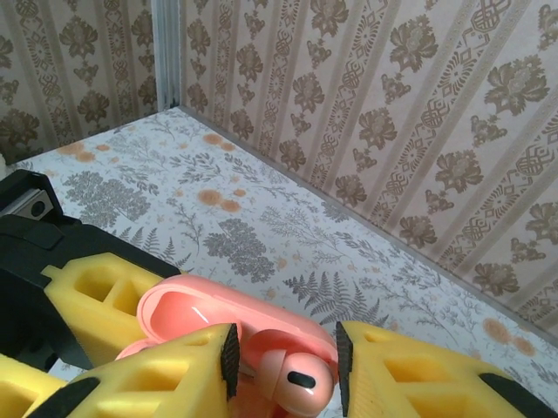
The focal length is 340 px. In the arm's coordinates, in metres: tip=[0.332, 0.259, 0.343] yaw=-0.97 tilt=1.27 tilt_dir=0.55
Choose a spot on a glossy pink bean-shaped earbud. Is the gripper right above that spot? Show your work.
Glossy pink bean-shaped earbud: pixel (288, 377)
Going straight down, the gripper lands at: (285, 338)
Offset right in the picture ≈ 0.002 m
Offset up in the picture ≈ -0.006 m
Picture right, in the arm's axes = (cos(yaw), sin(yaw)) = (cos(-0.97), sin(-0.97)) = (0.565, -0.825)
Picture up, in the arm's axes = (-sin(yaw), cos(yaw)) = (0.825, 0.565)
Move = offset right × picture right + offset up × picture up = 0.002 × (0.565, -0.825) + (-0.006) × (0.825, 0.565) = (-0.004, -0.005) m
Goal = tip + move = (0.332, 0.259) + (-0.004, -0.005) = (0.328, 0.254) m
Distance to move = √((-0.004)² + (-0.005)²) = 0.006 m
Lined up (within 0.02 m)? 0.006 < 0.02, so yes
